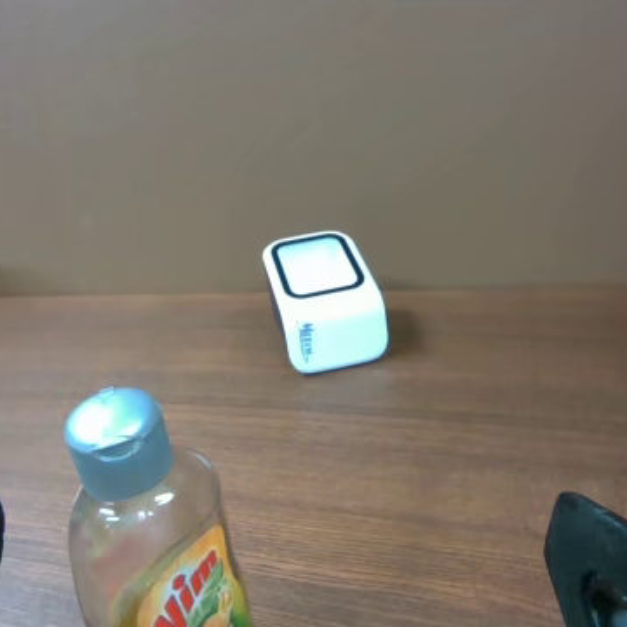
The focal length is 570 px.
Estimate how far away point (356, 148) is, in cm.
57.5
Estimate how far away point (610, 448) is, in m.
0.364
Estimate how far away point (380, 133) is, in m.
0.561
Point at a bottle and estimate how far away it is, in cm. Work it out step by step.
Pixel: (154, 566)
Edge pixels: (70, 532), (219, 498)
Size in pixels = √((219 − 70)² + (532 − 498)²) = 153 px
True size ≈ 5.2 cm
Distance from the camera = focal length × true size / size in pixels = 570 × 5.2 / 153 = 19.4 cm
